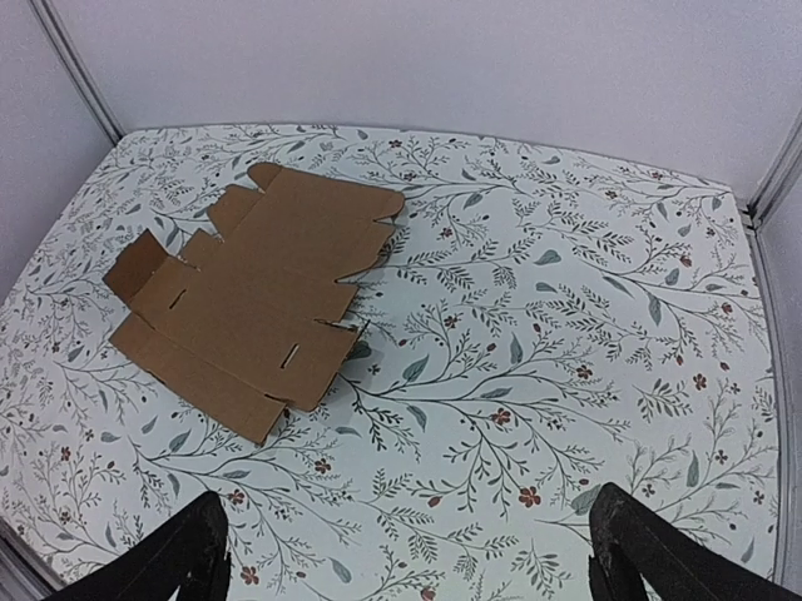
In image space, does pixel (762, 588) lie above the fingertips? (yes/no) No.
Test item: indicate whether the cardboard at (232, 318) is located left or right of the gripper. Left, I think.
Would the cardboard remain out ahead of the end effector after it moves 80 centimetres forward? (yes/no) No.
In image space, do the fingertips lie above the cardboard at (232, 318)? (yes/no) No.
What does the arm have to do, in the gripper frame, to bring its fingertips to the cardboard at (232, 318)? Go 18.5 centimetres left, 11.8 centimetres down and 32.9 centimetres forward.
